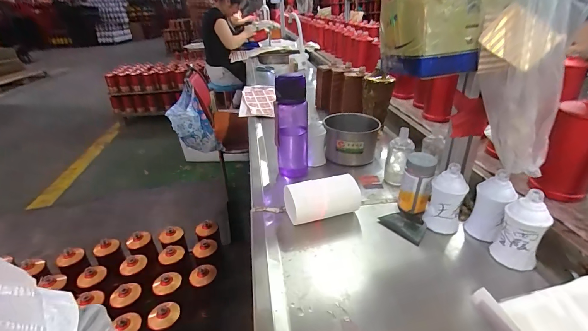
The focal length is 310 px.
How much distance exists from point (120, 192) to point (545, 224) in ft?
6.284

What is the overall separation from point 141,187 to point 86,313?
1.662m

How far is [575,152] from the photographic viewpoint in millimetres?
543

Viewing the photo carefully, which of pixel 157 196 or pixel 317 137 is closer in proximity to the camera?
pixel 317 137

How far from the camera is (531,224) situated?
435 millimetres

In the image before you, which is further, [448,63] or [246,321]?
[246,321]

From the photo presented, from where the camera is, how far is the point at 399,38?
46.0cm

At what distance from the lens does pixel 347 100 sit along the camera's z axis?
105.8cm

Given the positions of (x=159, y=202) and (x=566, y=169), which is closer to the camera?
(x=566, y=169)

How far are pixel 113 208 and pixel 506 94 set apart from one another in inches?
69.62

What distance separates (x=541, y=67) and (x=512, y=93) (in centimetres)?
4.3

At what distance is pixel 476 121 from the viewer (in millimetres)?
514

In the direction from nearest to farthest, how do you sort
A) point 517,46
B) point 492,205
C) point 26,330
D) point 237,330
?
point 26,330
point 517,46
point 492,205
point 237,330

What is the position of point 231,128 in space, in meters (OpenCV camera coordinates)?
(-0.345, -0.203, 1.715)

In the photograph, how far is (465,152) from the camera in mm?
564

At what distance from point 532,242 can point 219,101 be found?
8.673 ft

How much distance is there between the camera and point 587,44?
1.592m

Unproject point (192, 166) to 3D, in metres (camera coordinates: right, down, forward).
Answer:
(-0.768, 0.004, 2.341)

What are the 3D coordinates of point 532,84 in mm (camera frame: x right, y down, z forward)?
(308, -105, 398)

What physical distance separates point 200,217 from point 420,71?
53.36 inches

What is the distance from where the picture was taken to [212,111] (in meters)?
1.779

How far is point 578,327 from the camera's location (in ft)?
1.029

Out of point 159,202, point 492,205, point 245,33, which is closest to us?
point 492,205
